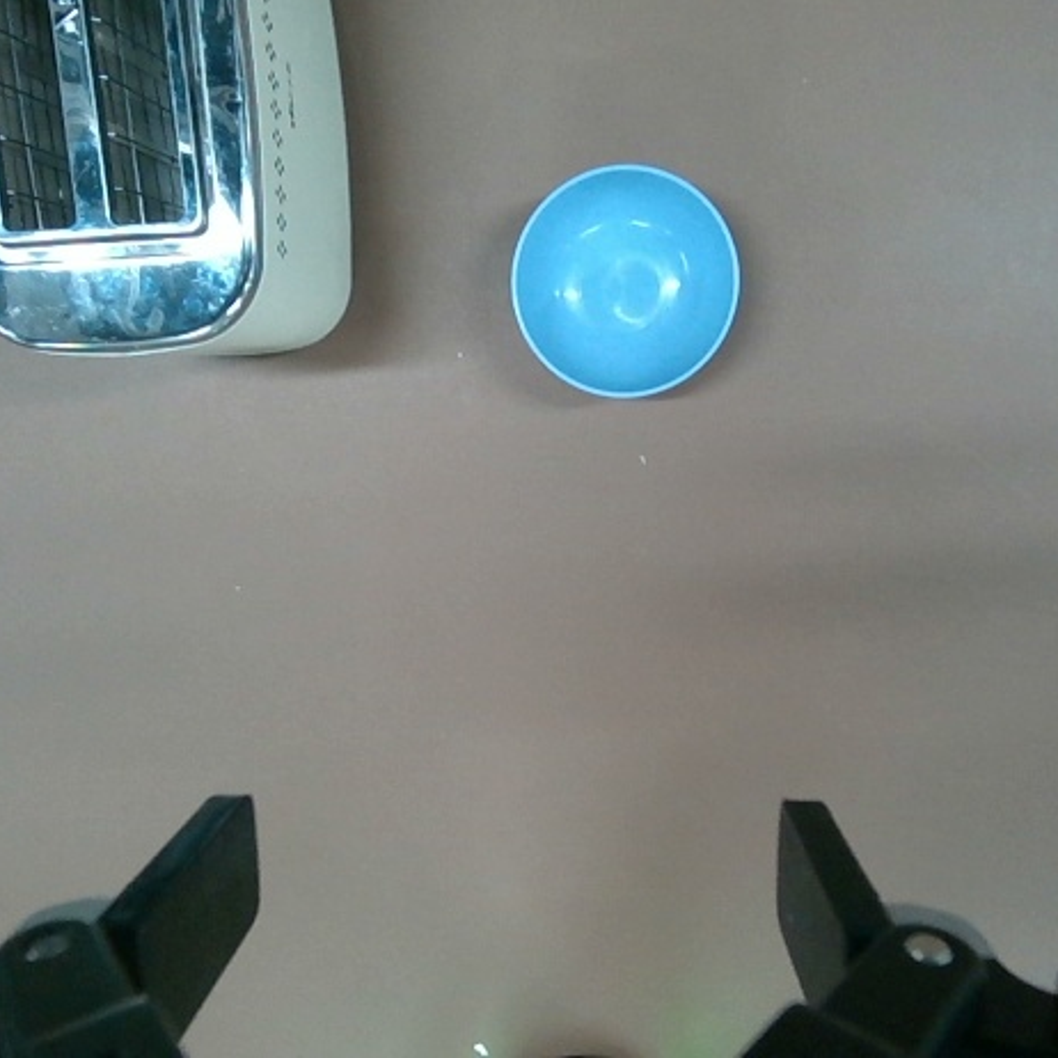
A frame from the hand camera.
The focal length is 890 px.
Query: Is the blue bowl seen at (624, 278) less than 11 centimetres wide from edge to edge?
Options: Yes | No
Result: No
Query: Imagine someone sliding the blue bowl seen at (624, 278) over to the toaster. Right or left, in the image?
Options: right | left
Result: left
